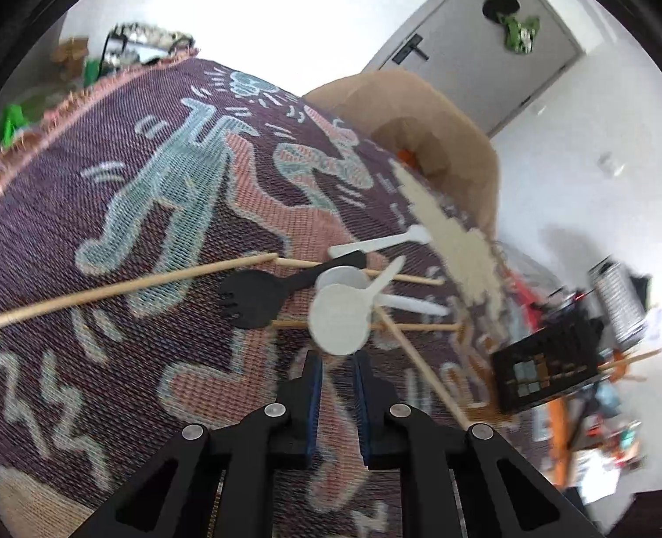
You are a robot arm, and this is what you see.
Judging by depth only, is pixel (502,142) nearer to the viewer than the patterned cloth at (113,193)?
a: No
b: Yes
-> a
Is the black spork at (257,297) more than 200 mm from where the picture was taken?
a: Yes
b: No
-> b
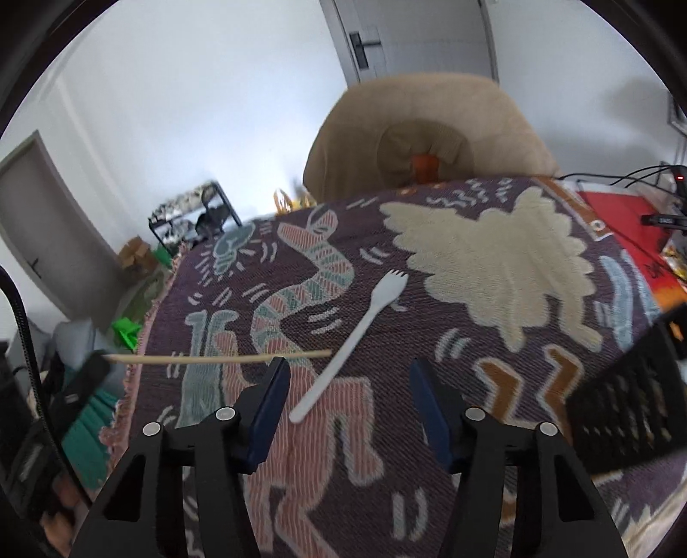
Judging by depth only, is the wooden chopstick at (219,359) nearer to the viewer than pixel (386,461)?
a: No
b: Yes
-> a
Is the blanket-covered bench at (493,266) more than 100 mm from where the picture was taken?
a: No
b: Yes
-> b
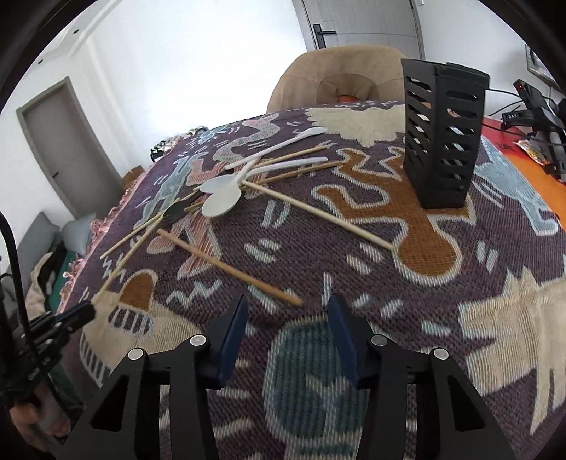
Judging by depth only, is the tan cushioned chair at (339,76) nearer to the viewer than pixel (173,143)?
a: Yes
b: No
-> a
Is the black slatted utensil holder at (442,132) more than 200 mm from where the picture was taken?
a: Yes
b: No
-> b
